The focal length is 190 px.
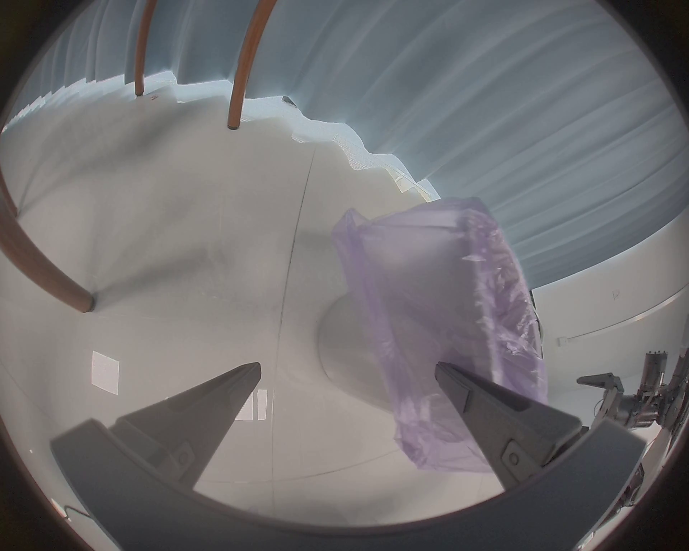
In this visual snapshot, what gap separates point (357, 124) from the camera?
1.540 feet

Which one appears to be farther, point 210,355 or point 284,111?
point 284,111

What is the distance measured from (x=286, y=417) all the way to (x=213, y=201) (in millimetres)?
343

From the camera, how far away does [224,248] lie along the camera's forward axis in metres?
0.243

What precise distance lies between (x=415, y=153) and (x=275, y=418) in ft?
2.549

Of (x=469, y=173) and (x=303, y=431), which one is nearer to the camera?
(x=303, y=431)

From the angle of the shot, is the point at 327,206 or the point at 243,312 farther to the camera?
the point at 327,206

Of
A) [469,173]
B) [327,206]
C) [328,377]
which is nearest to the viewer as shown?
[328,377]

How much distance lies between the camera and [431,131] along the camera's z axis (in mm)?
468

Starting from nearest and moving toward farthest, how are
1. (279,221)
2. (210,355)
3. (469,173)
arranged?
(210,355) < (279,221) < (469,173)

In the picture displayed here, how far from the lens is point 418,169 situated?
568 millimetres

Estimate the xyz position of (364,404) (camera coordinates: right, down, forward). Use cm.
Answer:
(3.5, 21.9, 27.6)

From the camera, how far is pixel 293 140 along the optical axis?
0.391 meters

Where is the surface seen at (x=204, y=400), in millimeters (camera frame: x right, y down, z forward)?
(-49, 44, 48)

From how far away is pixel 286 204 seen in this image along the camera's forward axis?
1.066 feet

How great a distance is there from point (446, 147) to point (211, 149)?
0.634 meters

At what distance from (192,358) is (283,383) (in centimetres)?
12.5

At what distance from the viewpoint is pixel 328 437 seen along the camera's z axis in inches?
8.90

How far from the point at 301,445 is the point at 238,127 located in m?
0.607

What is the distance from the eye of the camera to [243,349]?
0.217 metres

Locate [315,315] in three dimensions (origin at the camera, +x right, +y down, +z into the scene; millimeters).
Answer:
(-45, 64, 289)

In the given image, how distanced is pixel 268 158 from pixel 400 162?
482 millimetres

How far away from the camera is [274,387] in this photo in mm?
220
